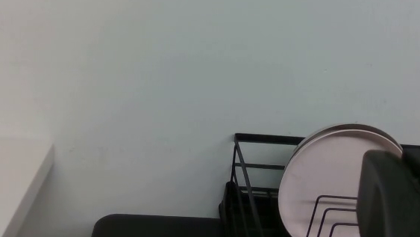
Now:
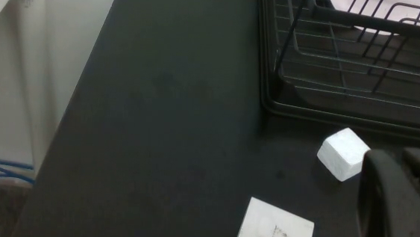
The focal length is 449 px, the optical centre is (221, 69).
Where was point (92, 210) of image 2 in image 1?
out of view
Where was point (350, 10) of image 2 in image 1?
[308, 236]
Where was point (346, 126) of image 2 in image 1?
out of view
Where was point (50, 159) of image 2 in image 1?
out of view
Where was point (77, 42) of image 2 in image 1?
out of view
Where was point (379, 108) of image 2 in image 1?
out of view
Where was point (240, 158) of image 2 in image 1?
out of view
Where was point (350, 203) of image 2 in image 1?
out of view
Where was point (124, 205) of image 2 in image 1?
out of view
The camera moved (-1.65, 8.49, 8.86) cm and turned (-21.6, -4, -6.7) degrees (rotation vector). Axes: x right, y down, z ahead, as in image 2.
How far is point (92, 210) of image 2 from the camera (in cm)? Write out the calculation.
Same point in image 1: out of view, so can't triangulate
Estimated depth ≈ 36.2 cm
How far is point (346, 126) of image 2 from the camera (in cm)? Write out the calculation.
Same point in image 1: out of view, so can't triangulate
Estimated depth ≈ 48.6 cm
